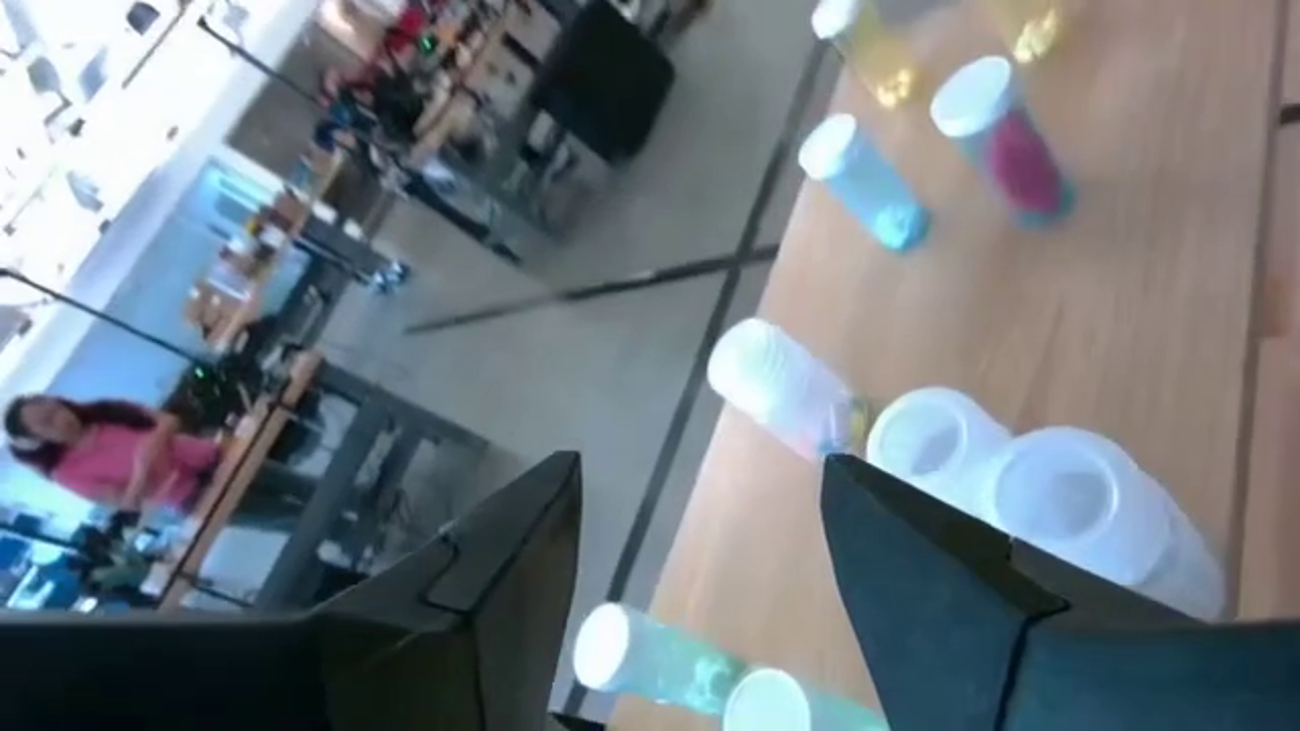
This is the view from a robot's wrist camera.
- Would the light blue bottle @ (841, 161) turn out narrow enough for fingers spreading to 0.4 in? Return a boolean.
- false
- Which side of the image should the white cap @ (971, 100) move toward to become horizontally centred?
- left
